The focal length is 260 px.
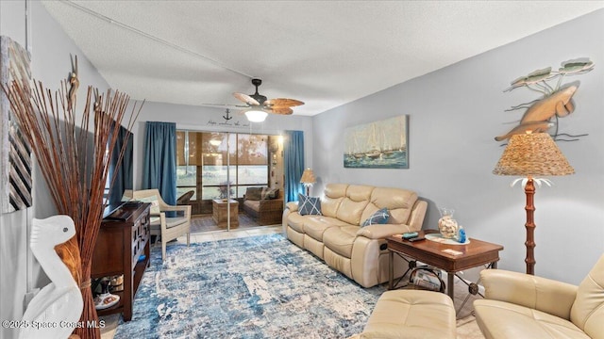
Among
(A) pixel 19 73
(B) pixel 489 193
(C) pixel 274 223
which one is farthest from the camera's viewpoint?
(C) pixel 274 223

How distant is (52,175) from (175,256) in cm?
264

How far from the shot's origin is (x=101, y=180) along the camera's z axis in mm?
1664

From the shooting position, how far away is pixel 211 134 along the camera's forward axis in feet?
17.4

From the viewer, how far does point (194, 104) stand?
4828 millimetres

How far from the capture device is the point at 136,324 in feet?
7.16

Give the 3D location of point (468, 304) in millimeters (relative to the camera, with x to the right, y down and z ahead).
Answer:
(1588, 1291, 2498)

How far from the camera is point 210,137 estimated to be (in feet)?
17.5

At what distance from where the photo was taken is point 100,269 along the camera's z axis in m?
2.20

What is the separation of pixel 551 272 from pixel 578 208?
23.0 inches

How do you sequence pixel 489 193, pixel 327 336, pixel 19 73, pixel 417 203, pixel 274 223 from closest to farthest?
pixel 19 73
pixel 327 336
pixel 489 193
pixel 417 203
pixel 274 223

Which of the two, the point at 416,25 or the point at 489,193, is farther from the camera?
the point at 489,193

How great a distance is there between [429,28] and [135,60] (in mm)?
2938

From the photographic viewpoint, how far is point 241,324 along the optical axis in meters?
2.18

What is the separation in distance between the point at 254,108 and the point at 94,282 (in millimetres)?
2411

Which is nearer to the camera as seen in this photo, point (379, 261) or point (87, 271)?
point (87, 271)

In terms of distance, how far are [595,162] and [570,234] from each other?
586 mm

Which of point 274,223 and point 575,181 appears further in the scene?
point 274,223

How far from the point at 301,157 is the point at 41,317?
486 cm

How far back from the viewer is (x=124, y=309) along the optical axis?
87.6 inches

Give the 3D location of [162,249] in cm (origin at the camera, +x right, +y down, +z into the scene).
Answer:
(-194, 111, 364)

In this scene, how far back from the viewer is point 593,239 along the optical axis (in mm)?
1972

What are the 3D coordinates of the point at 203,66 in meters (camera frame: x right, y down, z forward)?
(-1.12, -1.18, 2.99)
